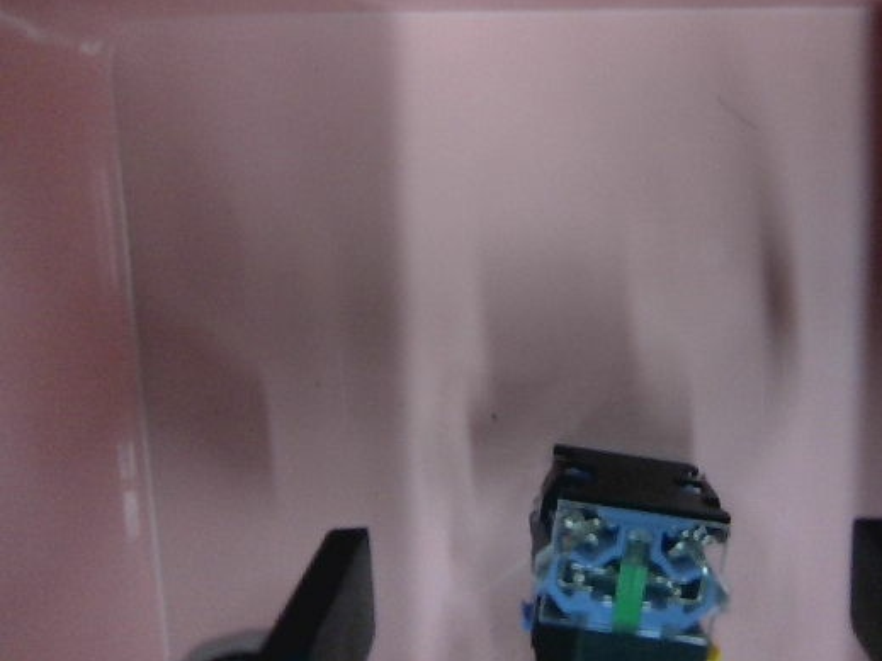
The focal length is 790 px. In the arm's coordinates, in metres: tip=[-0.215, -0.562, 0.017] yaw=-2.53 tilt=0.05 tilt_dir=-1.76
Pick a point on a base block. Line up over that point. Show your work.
Base block: at (629, 563)
Where the gripper would land: (605, 539)
Gap right in the image: about 0.003 m
Gap up in the image: about 0.001 m
Image right, in the arm's axes = (cos(yaw), sin(yaw)) = (cos(-2.53), sin(-2.53)) = (-0.819, -0.574)
Image up, in the arm's axes = (-sin(yaw), cos(yaw)) = (0.574, -0.819)
Move = gap right * image right + gap up * image up = 0.003 * (-0.819, -0.574) + 0.001 * (0.574, -0.819) = (-0.002, -0.003) m
New position = tip + move = (-0.215, -0.562) + (-0.002, -0.003) = (-0.217, -0.565) m
Distance to move = sqrt((-0.002)^2 + (-0.003)^2) = 0.004 m
Already lined up (within 0.02 m)? 0.004 < 0.02, so yes
